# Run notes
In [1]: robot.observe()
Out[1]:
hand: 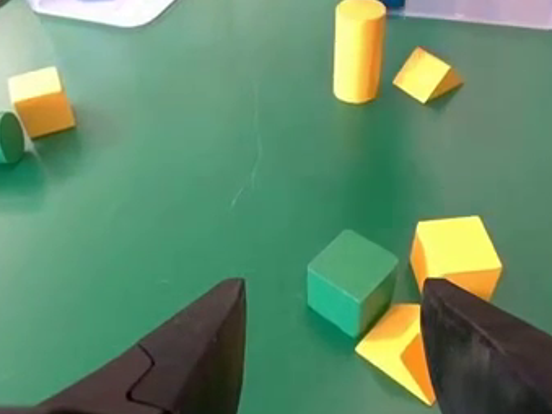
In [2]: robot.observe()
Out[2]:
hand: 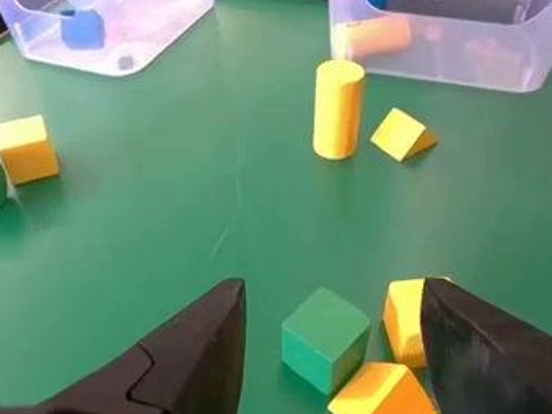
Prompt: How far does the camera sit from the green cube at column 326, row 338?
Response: Approx. 22.9 centimeters.

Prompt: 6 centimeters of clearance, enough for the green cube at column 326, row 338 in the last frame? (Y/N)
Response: Y.

